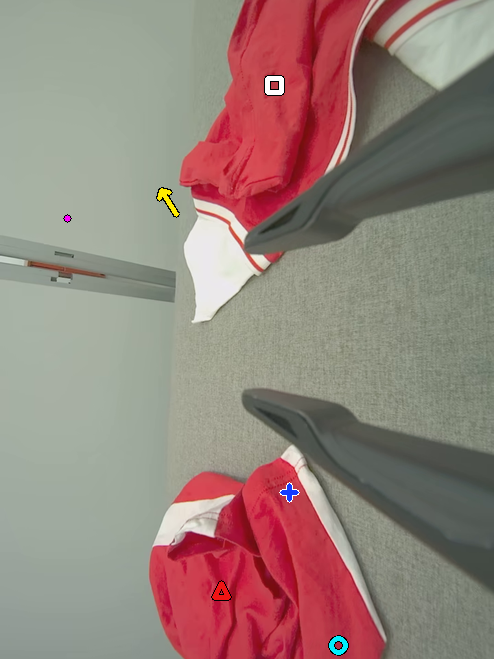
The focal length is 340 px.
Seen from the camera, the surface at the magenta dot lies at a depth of 66.1cm.
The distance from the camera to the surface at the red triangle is 26.1cm.
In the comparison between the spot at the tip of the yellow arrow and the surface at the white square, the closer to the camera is the surface at the white square.
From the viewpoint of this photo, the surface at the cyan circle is 18.4cm away.
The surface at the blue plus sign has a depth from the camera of 22.0cm.
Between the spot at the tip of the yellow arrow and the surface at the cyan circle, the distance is 82.7cm.
